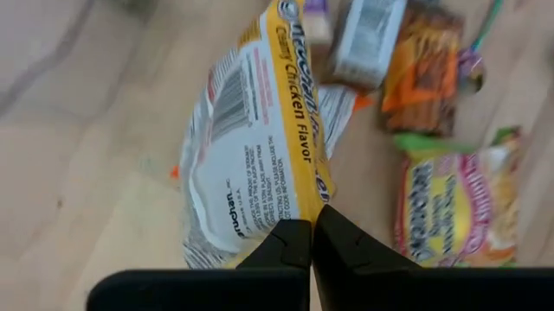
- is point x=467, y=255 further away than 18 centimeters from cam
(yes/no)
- yes
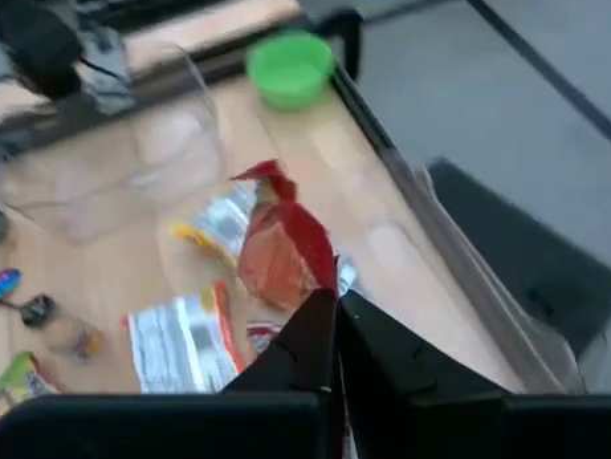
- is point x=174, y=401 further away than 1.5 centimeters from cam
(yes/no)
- yes
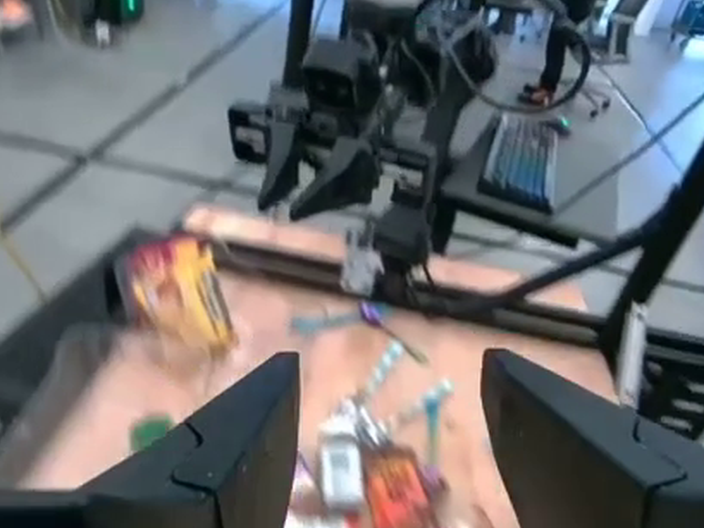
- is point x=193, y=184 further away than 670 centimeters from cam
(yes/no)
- no
